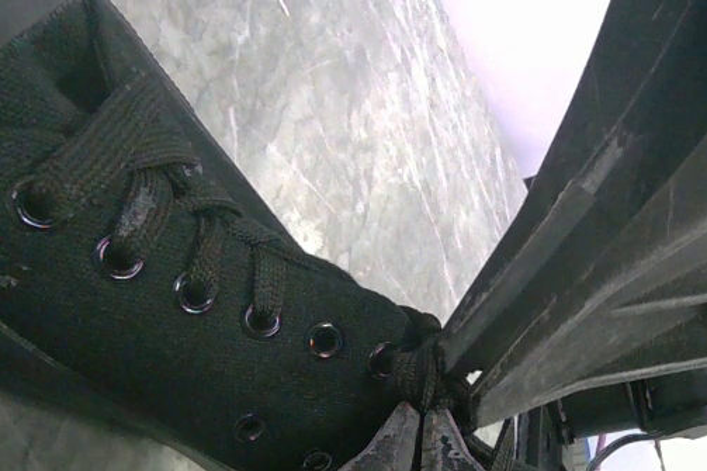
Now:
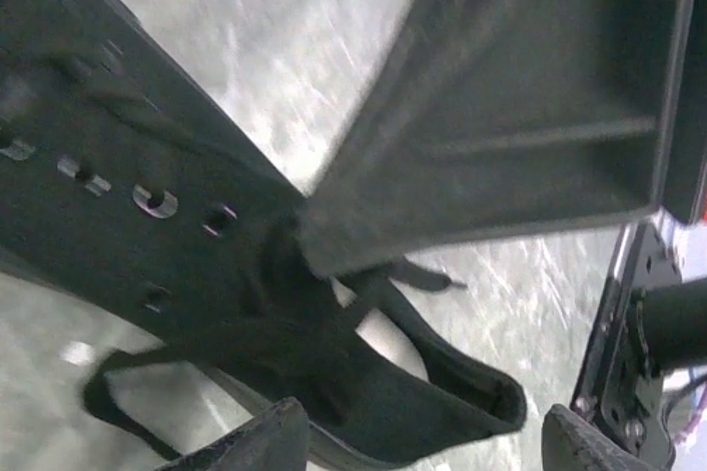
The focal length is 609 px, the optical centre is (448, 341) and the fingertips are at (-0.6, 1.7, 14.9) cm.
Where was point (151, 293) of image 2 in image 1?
[247, 423]
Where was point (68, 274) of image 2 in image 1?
[167, 411]
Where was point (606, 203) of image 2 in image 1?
out of view
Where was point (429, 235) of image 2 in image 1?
[579, 379]
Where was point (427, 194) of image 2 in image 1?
[590, 346]
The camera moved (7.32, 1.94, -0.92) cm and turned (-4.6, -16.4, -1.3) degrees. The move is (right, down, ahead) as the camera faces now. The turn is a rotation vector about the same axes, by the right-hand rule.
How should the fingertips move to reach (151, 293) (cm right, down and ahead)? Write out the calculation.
Same point in image 1: (247, 423)
Lens distortion: small
Corrected for the turn = (247, 423) rotated by (4.6, 16.4, 1.3) degrees = (428, 368)
Parallax in x = 428 − 151 = 277 px
Pixels from centre = 428 − 448 = -20 px
Depth = (focal length × move right − pixels from centre × move ahead) / parallax = (609 × 7.32 − (-20) × (-0.92)) / 277 = (4457.88 − 18.4) / 277 = 4439.48 / 277 = 16.0 cm
Right of the camera = (x − centre x) × depth / focal length = (151 − 448) × 16.0 / 609 = -7.8 cm
Down from the camera = (y − centre y) × depth / focal length = (293 − 341) × 16.0 / 609 = -1.3 cm
From the fingertips = (right, down, depth) − fingertips = (-7.8, -1.3, 16.0) − (-0.6, 1.7, 14.9) = (-7.2, -3.0, 1.1) cm
Is that point where the fingertips would close? no
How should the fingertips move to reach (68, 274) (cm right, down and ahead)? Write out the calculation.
Same point in image 1: (167, 411)
Lens distortion: small
Corrected for the turn = (167, 411) rotated by (4.6, 16.4, 1.3) degrees = (359, 354)
Parallax in x = 359 − 68 = 291 px
Pixels from centre = 359 − 448 = -89 px
Depth = (focal length × move right − pixels from centre × move ahead) / parallax = (609 × 7.32 − (-89) × (-0.92)) / 291 = (4457.88 − 81.88) / 291 = 4376 / 291 = 15.0 cm
Right of the camera = (x − centre x) × depth / focal length = (68 − 448) × 15.0 / 609 = -9.4 cm
Down from the camera = (y − centre y) × depth / focal length = (274 − 341) × 15.0 / 609 = -1.7 cm
From the fingertips = (right, down, depth) − fingertips = (-9.4, -1.7, 15.0) − (-0.6, 1.7, 14.9) = (-8.8, -3.4, 0.1) cm
Is that point where the fingertips would close? no
